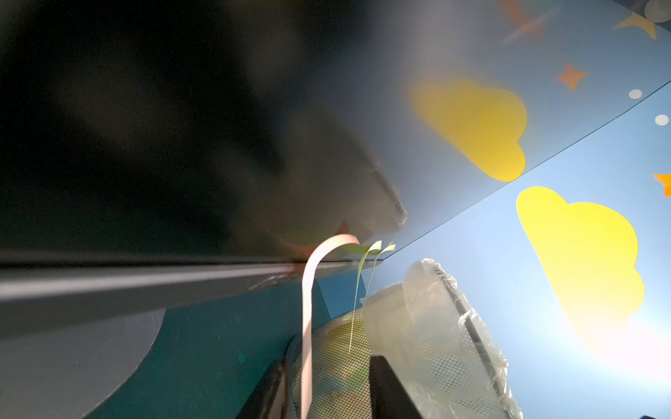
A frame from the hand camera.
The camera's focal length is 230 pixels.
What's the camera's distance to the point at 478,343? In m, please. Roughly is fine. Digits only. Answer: 0.24
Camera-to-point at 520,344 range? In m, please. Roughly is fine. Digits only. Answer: 0.53
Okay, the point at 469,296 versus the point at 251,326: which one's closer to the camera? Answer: point at 251,326
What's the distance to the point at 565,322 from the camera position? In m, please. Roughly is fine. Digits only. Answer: 0.51
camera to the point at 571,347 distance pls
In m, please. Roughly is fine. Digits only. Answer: 0.51
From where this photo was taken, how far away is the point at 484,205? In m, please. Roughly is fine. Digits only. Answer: 0.57
